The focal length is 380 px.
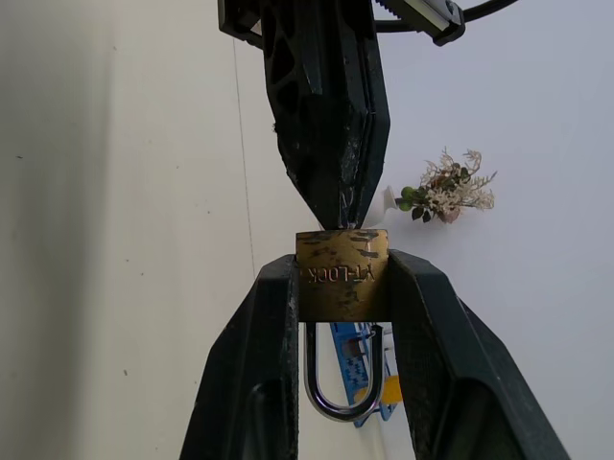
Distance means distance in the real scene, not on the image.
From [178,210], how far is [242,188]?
12.4cm

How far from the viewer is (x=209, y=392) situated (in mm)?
60

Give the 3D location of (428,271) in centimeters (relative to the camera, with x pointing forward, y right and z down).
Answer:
(8.0, 2.7, 0.9)

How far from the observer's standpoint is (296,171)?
10.7 cm

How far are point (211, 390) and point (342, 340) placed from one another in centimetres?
51.9

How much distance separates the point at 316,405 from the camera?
102mm

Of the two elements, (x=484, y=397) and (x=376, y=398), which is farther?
(x=376, y=398)

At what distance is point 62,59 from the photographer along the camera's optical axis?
217 millimetres

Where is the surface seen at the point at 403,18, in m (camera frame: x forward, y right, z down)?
(0.123, 0.033, -0.070)

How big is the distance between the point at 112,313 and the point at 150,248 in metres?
0.05

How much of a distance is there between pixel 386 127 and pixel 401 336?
5.5cm

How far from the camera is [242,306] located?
0.07 meters

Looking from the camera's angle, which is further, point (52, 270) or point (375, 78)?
point (52, 270)

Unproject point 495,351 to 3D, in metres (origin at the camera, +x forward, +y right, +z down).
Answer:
(0.063, 0.033, 0.020)

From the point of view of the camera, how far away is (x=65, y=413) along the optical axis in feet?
0.52

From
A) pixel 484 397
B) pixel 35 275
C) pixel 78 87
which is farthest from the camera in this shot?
pixel 78 87

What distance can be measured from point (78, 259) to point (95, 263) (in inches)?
0.41

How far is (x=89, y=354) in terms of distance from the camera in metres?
0.18

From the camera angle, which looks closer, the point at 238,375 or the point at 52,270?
the point at 238,375

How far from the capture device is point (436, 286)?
0.07m

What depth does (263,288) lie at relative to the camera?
0.08 m

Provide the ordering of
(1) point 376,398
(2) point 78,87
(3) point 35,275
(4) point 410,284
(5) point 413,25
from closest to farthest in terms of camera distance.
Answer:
(4) point 410,284, (1) point 376,398, (5) point 413,25, (3) point 35,275, (2) point 78,87

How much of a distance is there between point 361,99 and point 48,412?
170mm
